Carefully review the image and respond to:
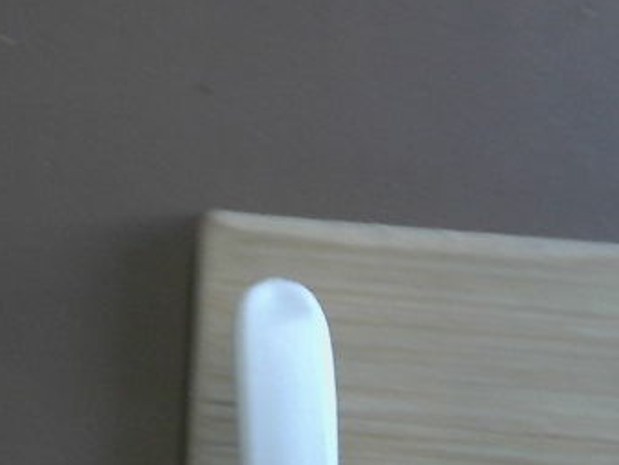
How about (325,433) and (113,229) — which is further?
(113,229)

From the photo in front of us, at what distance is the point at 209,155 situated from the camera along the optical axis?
0.203 metres

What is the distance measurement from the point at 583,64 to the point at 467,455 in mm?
95

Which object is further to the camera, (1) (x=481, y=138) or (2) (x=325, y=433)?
(1) (x=481, y=138)

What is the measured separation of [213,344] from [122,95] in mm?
64

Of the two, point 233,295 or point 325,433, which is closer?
point 325,433

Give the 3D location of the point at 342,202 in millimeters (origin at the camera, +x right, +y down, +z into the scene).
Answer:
(8, -7, 206)

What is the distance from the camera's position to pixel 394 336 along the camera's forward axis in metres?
0.192

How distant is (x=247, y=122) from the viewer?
20.2 cm

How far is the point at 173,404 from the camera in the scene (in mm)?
208

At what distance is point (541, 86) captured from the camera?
8.10 inches

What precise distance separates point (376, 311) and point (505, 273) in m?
0.029

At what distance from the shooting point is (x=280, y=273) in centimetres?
18.9

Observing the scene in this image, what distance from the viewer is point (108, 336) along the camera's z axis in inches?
8.09

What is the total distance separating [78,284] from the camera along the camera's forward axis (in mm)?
204

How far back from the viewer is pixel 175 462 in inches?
8.23

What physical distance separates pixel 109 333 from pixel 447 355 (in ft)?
0.262

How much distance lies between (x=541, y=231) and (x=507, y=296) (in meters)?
0.025

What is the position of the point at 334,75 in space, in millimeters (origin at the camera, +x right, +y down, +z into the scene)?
(6, -38, 203)

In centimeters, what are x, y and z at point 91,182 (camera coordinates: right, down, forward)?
(-5.3, -1.2, 20.2)
